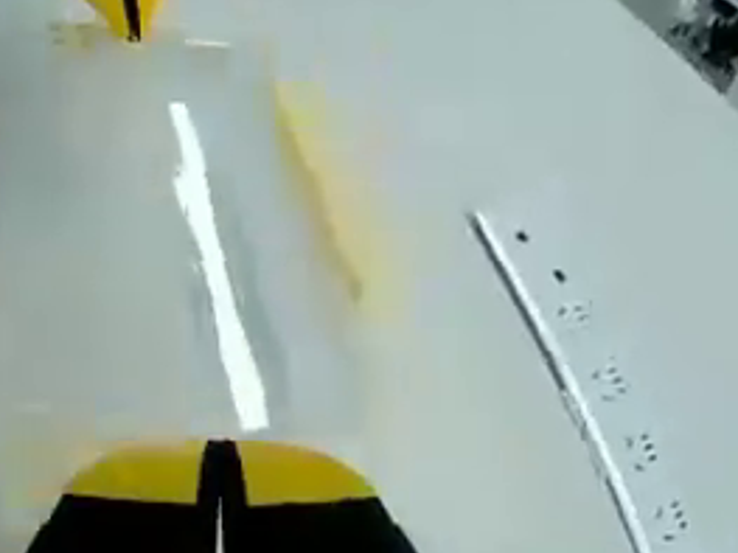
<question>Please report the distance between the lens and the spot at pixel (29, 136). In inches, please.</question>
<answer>Approximately 11.4 inches.</answer>
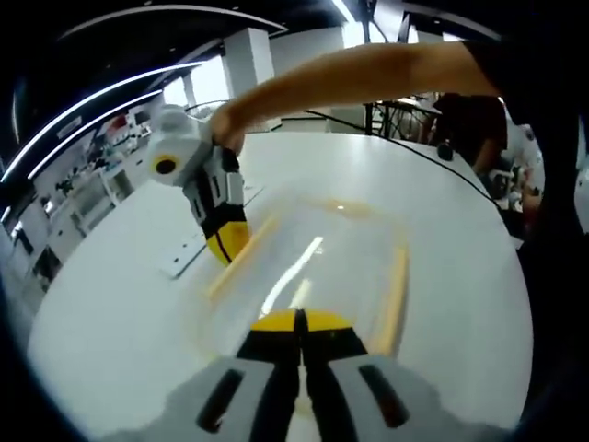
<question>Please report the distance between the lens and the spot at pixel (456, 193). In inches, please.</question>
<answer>Approximately 13.4 inches.</answer>
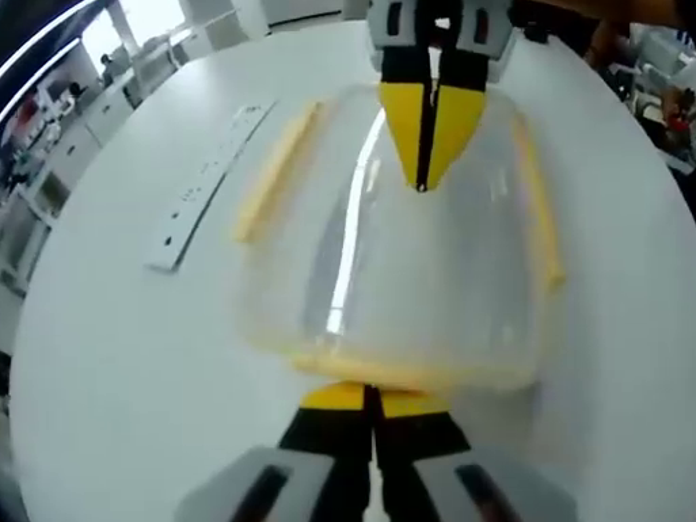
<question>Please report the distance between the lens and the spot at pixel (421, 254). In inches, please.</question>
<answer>Approximately 7.9 inches.</answer>
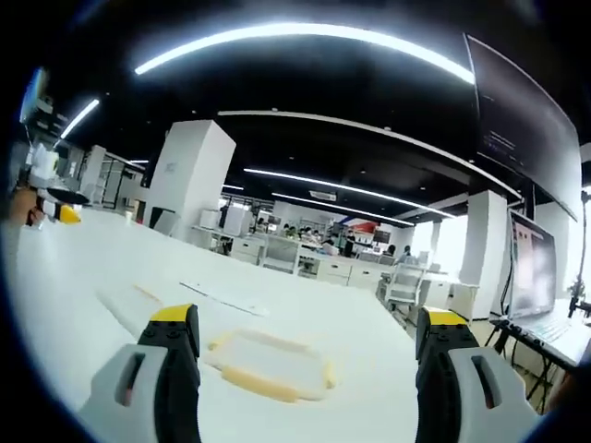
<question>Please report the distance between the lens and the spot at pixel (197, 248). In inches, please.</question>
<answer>Approximately 43.4 inches.</answer>
